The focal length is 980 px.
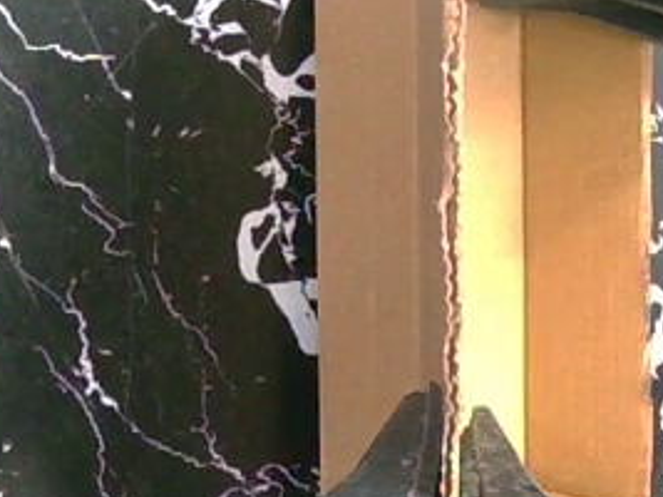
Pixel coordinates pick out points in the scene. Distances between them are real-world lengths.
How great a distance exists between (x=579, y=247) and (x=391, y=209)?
89 mm

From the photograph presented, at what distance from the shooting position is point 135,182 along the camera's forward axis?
0.840ft

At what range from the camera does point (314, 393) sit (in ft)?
0.952

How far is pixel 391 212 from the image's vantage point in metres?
0.254

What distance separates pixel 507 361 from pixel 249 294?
0.313ft

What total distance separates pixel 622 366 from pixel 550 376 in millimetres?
26

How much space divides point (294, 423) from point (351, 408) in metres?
0.023

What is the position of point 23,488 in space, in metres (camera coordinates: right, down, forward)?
(-0.073, 0.058, 0.241)

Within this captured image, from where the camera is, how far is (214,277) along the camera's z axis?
0.270m

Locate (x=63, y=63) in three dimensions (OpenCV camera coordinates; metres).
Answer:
(-0.063, -0.044, 0.245)

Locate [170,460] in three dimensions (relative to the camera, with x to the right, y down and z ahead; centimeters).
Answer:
(-4.2, 5.6, 26.3)

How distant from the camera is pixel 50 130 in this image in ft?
0.799

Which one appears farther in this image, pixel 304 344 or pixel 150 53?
pixel 304 344

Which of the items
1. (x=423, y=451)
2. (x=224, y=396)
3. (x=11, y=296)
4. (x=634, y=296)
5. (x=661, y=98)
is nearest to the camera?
(x=423, y=451)

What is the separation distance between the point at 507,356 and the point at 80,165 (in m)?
0.150

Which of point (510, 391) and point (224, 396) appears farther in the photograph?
point (510, 391)

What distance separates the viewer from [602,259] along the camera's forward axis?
0.310 m

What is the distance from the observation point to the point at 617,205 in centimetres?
30.7

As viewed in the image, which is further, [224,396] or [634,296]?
[634,296]

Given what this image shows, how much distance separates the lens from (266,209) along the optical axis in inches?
11.01

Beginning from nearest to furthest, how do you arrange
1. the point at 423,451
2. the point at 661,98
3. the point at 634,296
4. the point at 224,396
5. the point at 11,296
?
the point at 423,451 → the point at 11,296 → the point at 224,396 → the point at 634,296 → the point at 661,98

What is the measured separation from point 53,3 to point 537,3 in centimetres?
13.5

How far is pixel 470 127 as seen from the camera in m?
0.307
